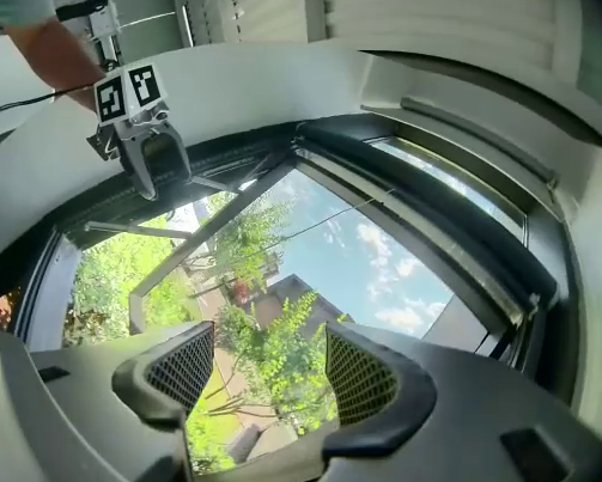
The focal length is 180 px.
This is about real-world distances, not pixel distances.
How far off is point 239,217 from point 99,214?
1.278 ft

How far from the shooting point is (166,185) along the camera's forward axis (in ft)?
1.182

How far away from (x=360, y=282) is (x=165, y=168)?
507mm

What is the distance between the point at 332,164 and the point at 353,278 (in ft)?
0.925

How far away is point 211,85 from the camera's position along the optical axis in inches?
12.10

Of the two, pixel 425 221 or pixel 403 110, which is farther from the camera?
pixel 403 110

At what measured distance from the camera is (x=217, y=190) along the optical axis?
1.574 ft

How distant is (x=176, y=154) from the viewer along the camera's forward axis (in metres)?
0.249

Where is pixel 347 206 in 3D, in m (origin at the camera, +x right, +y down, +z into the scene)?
(0.115, -0.084, 0.442)

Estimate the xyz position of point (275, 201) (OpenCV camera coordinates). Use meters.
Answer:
(-0.072, -0.115, 0.517)

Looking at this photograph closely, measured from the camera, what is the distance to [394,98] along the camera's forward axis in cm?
67.3

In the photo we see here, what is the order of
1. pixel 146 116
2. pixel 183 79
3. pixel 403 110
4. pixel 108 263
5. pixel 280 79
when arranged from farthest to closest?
pixel 403 110 → pixel 108 263 → pixel 280 79 → pixel 183 79 → pixel 146 116

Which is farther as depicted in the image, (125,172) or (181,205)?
(181,205)

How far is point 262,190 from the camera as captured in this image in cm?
54.3

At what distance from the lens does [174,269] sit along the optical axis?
0.490m

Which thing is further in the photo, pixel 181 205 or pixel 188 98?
pixel 181 205

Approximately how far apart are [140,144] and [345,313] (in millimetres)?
432

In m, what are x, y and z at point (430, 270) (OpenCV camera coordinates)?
(0.250, 0.058, 0.323)

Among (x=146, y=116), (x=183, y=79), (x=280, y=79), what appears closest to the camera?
(x=146, y=116)

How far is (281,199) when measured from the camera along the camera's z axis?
515 millimetres

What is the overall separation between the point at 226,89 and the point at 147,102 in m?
0.272

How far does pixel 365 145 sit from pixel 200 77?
0.413 m

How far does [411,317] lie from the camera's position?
0.300 metres
